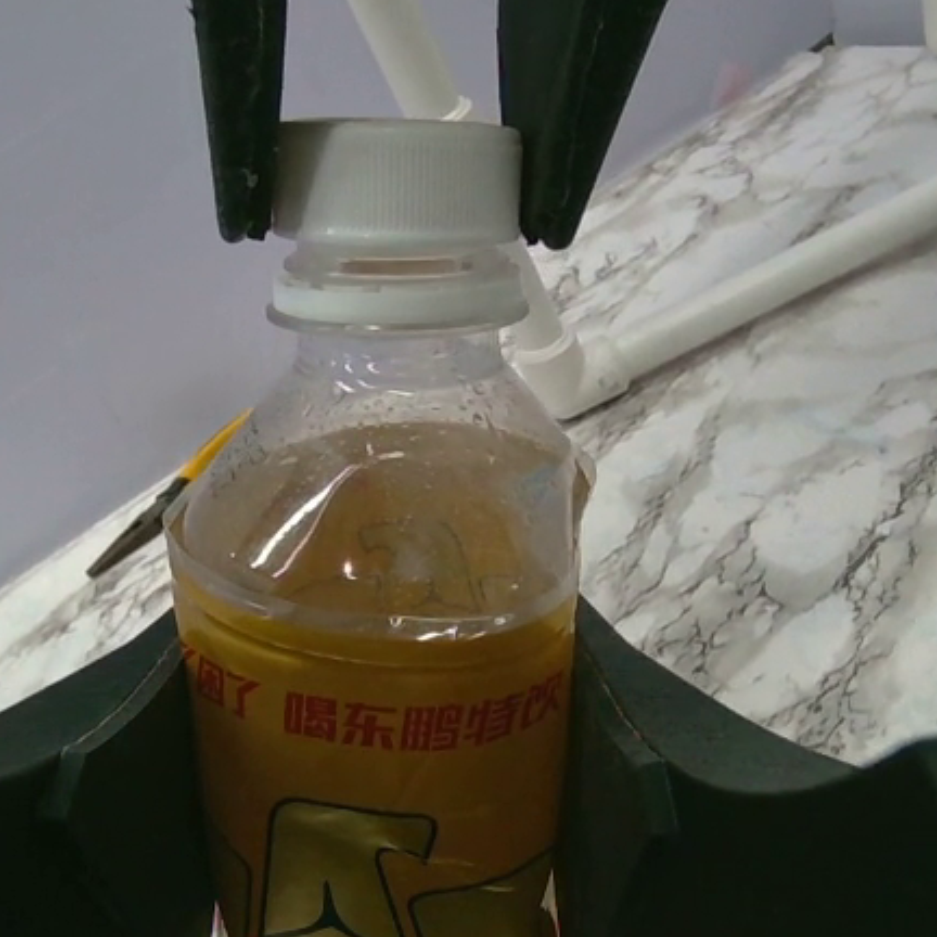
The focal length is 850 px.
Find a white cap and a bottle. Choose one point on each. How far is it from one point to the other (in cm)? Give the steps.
White cap: at (419, 194), depth ≈ 9.0 cm
Bottle: at (371, 552), depth ≈ 9.4 cm
Offset in the image plane ≈ 3.9 cm
Depth offset = 9.4 - 9.0 = 0.4 cm
Total distance = √(offset in the image plane² + depth offset²) = √(3.9² + 0.4²) = 3.9 cm
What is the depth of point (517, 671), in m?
0.10
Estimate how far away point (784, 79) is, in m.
0.68
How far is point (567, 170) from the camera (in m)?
0.09
